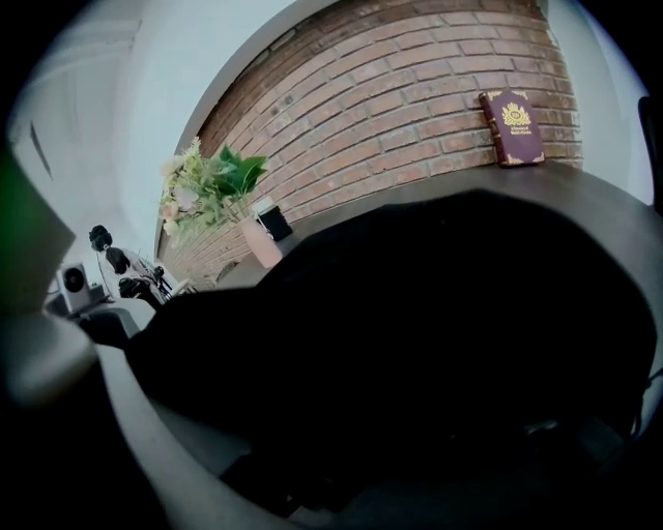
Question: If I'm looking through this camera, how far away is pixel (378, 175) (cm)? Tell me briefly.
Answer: Looking through the camera, pixel (378, 175) is about 48.7 cm away.

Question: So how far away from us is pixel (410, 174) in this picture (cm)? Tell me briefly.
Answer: Pixel (410, 174) has a depth from the camera of 44.9 cm.

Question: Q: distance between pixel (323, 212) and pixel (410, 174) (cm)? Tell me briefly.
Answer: The straight-line distance between pixel (323, 212) and pixel (410, 174) is 35.2 cm.

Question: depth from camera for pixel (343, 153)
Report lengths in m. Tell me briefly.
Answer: In camera coordinates, pixel (343, 153) has a depth of 0.479 m.

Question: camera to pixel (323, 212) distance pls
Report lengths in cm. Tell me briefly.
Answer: Measured from the camera, pixel (323, 212) is 61.8 cm away.

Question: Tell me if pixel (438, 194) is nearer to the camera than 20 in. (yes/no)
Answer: Yes

